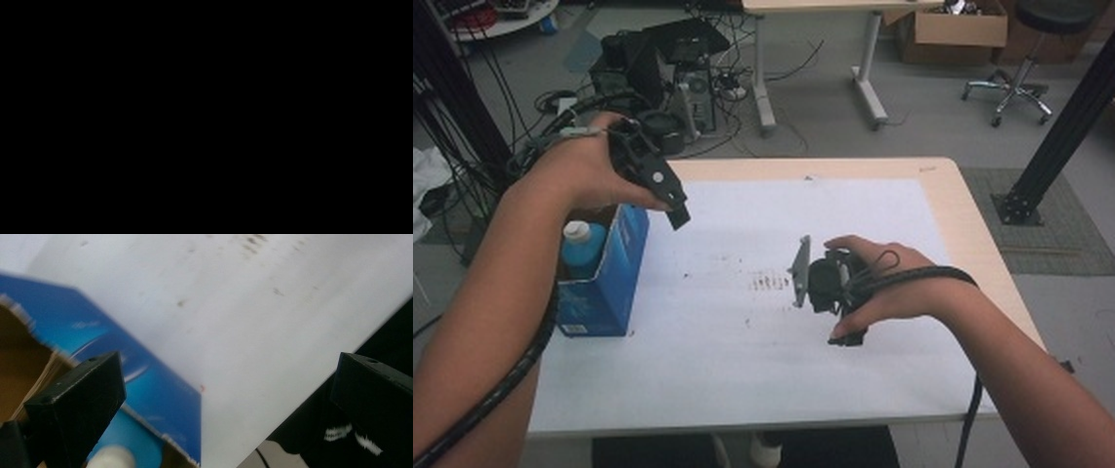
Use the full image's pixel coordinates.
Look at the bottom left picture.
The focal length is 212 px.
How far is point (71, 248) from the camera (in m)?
0.29
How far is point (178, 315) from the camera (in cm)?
31.5
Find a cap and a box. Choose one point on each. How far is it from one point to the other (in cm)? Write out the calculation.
Cap: at (111, 458), depth ≈ 15.1 cm
Box: at (161, 395), depth ≈ 23.2 cm
Gap in the image plane ≈ 3.4 cm
Depth gap = 23.2 − 15.1 = 8.1 cm
Straight-line distance = √(gap in the image plane² + depth gap²) = √(3.4² + 8.1²) = 8.8 cm
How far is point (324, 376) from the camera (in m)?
0.34
